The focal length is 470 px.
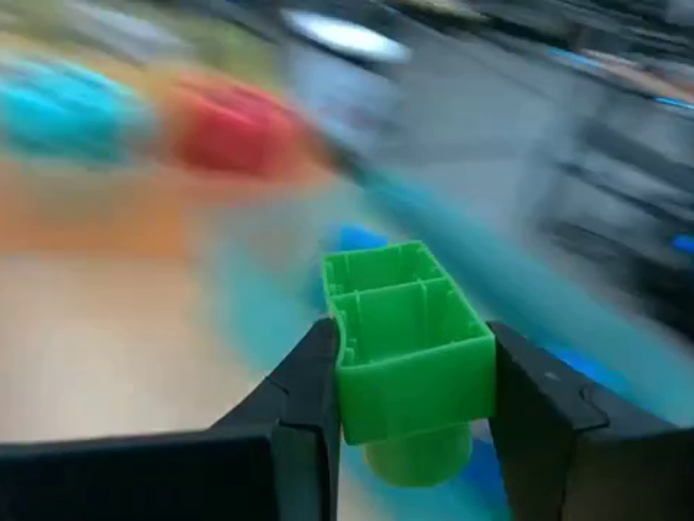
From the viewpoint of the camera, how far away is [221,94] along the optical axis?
373 mm

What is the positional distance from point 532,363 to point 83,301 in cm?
27.7

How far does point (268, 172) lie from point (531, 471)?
1.066 ft

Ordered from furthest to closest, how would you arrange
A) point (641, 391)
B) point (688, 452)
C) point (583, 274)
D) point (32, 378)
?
point (583, 274) > point (641, 391) > point (32, 378) > point (688, 452)

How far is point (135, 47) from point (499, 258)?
42.5 centimetres

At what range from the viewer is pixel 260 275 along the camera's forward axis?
13.20 inches

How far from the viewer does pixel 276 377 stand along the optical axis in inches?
3.05

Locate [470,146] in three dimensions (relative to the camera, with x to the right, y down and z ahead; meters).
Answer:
(0.687, -0.628, 2.576)

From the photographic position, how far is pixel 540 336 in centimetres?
33.3

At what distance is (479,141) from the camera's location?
8.723 ft

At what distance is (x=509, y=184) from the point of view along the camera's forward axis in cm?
230.6

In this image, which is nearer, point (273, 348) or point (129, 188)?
point (273, 348)

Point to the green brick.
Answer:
[405,356]

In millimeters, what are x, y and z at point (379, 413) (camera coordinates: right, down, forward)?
(6, 28, 86)

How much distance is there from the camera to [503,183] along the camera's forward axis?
231.1 cm

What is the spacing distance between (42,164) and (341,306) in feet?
0.902

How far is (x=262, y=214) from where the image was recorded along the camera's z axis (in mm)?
352

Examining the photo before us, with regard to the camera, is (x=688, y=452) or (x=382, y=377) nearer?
(x=688, y=452)
